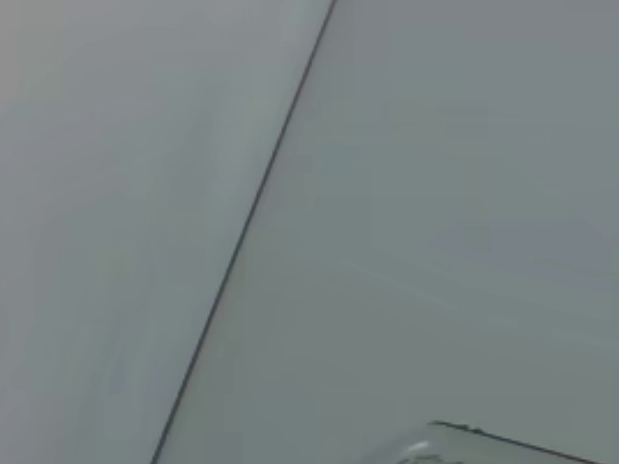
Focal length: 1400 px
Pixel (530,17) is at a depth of 94.6 centimeters.
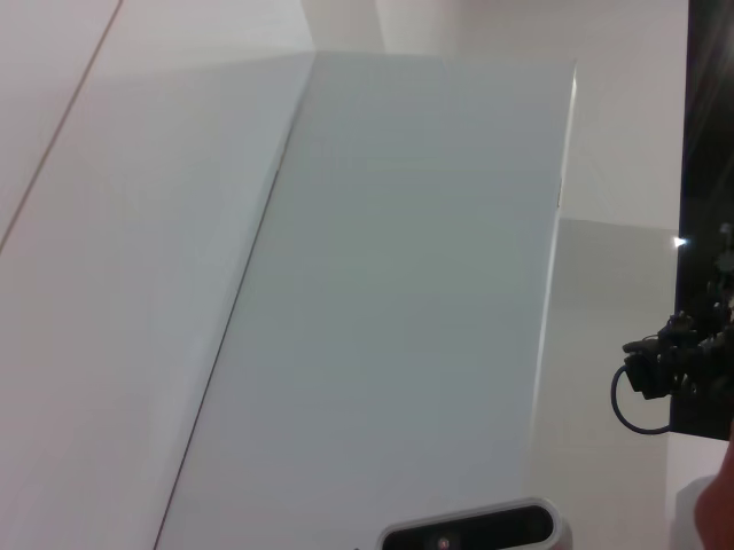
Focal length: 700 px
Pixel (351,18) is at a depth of 135.3 centimeters.
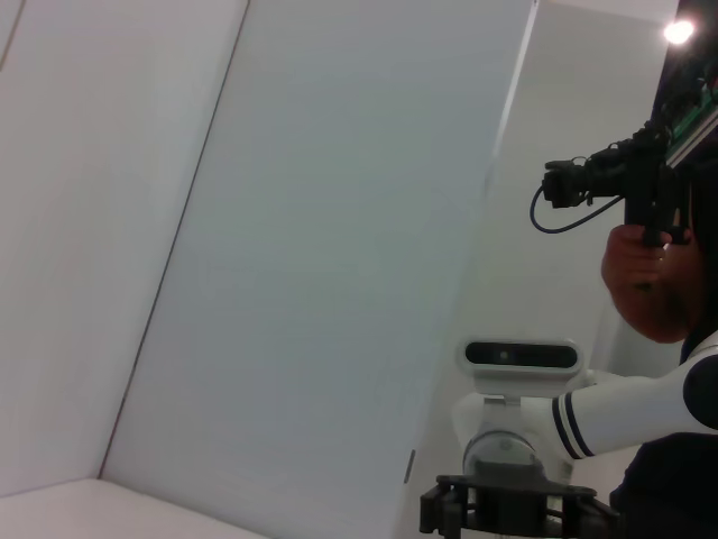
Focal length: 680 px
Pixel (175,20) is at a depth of 82.6 centimeters.
